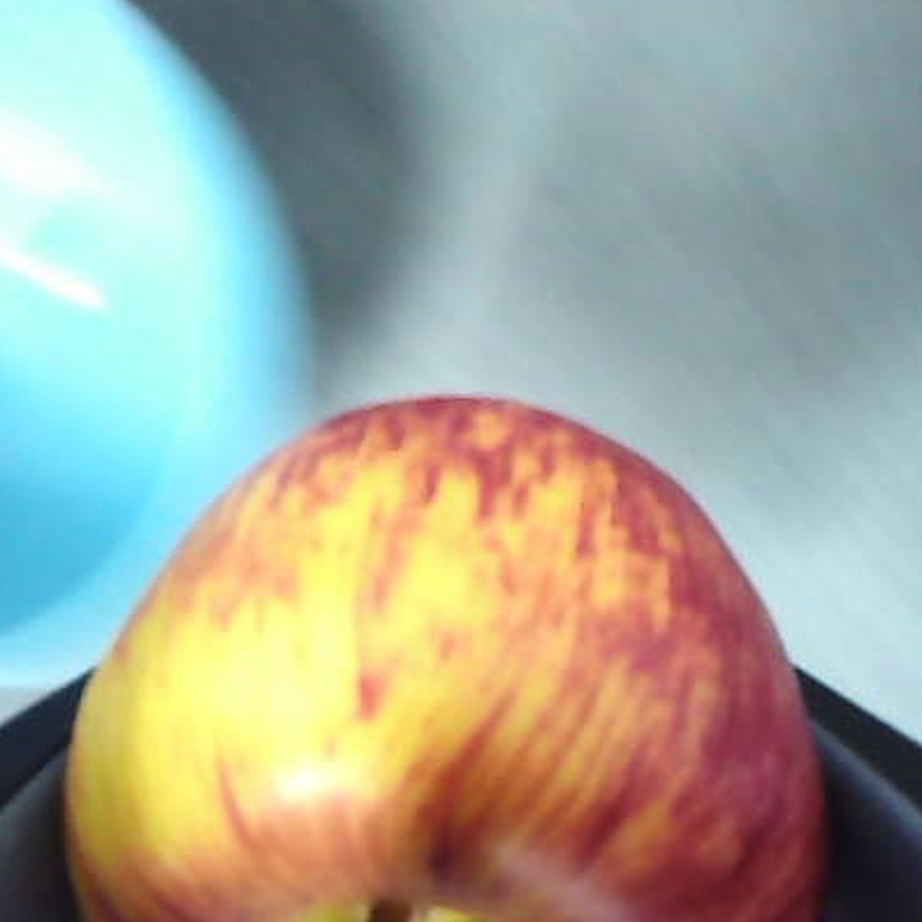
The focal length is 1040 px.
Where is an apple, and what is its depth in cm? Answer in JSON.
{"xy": [452, 679], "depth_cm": 7.4}
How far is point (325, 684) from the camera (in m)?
0.075
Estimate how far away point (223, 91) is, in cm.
20.2
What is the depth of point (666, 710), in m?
0.077
